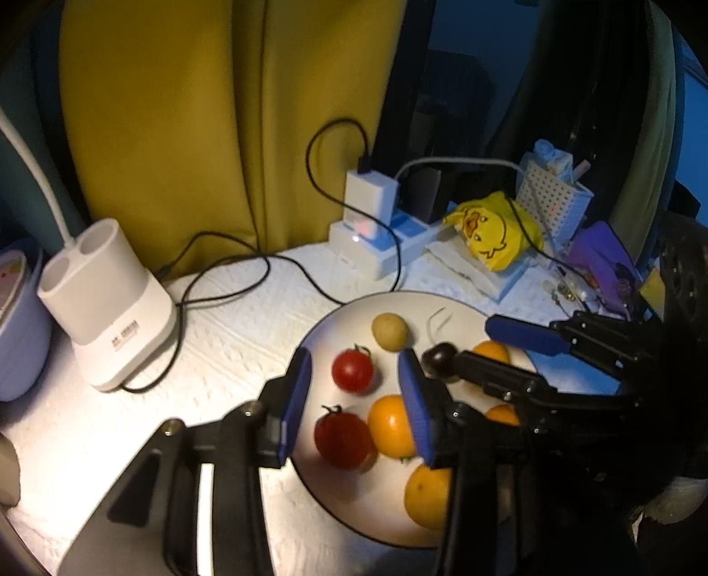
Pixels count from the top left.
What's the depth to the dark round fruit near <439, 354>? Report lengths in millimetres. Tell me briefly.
In camera coordinates, the dark round fruit near <439, 354> has a depth of 165 millimetres.

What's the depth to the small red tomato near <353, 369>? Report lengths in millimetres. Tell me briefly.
In camera coordinates, the small red tomato near <353, 369> has a depth of 154 millimetres.

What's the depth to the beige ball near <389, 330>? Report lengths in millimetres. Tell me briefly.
In camera coordinates, the beige ball near <389, 330> has a depth of 182 millimetres.

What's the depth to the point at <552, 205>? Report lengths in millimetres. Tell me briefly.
In camera coordinates, the point at <552, 205> has a depth of 309 millimetres.

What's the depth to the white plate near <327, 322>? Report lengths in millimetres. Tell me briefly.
In camera coordinates, the white plate near <327, 322> has a depth of 180 millimetres.

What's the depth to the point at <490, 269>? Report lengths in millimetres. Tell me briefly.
In camera coordinates, the point at <490, 269> has a depth of 262 millimetres.

